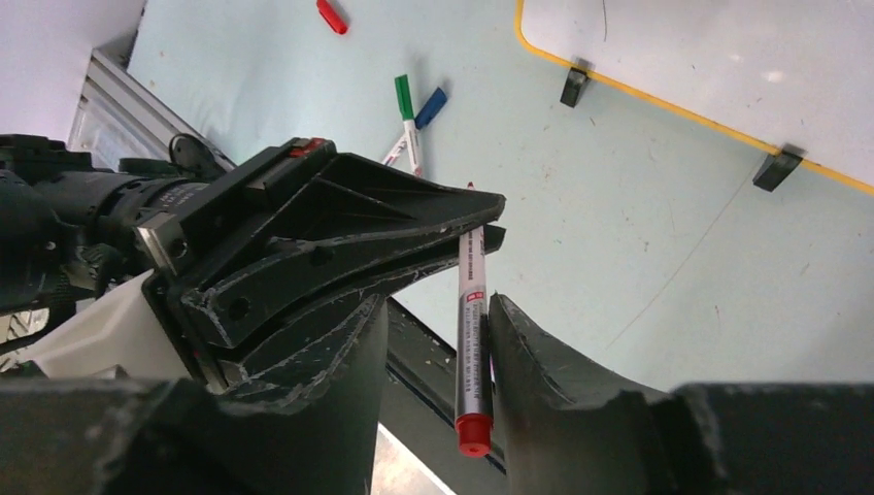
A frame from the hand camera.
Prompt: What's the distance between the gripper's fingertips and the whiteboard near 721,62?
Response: 25.4 cm

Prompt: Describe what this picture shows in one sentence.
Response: Two black robot grippers meet at a red and white marker above a pale tabletop, with other markers, a loose red cap and part of a yellow-edged whiteboard nearby.

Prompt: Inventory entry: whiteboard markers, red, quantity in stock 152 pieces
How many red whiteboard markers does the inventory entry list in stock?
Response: 152 pieces

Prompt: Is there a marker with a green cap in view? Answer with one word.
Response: Yes

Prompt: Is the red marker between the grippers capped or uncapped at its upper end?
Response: It is uncapped at its upper end, with the red tip exposed.

